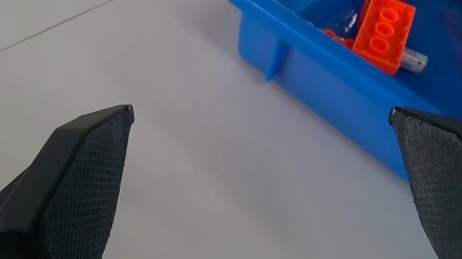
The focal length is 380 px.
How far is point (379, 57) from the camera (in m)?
0.236
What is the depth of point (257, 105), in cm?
23.0
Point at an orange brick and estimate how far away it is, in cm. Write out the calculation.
Location: (383, 33)
Edges: (361, 25), (405, 41)
Size in pixels = sqrt((405 - 361)^2 + (41 - 25)^2) = 47 px
Actual size: about 3.0 cm
Distance from the camera = focal length * actual size / size in pixels = 380 * 3.0 / 47 = 24.3 cm
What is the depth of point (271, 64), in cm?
22.0
